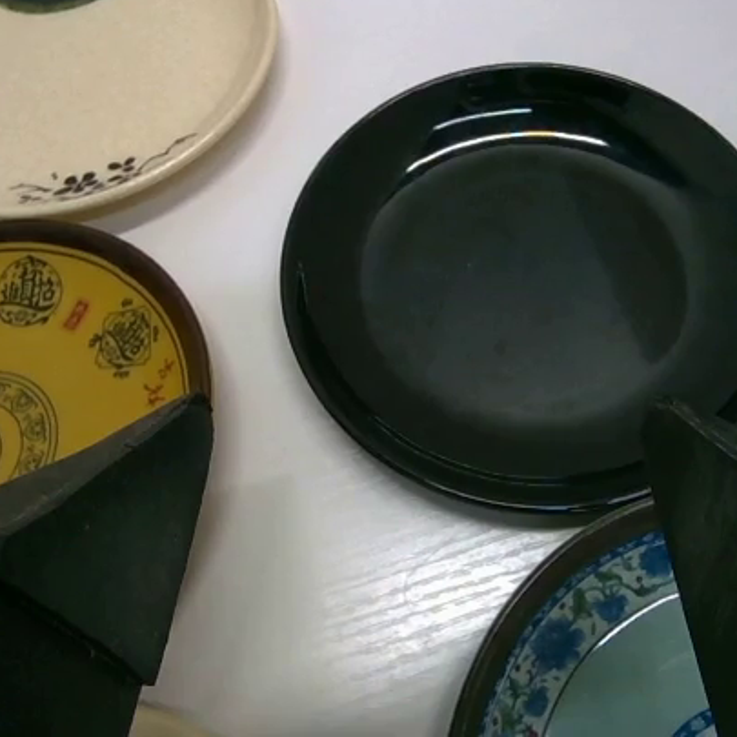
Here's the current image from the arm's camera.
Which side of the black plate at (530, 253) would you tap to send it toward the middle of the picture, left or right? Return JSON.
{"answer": "right"}

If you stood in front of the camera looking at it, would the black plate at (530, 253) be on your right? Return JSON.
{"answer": "no"}

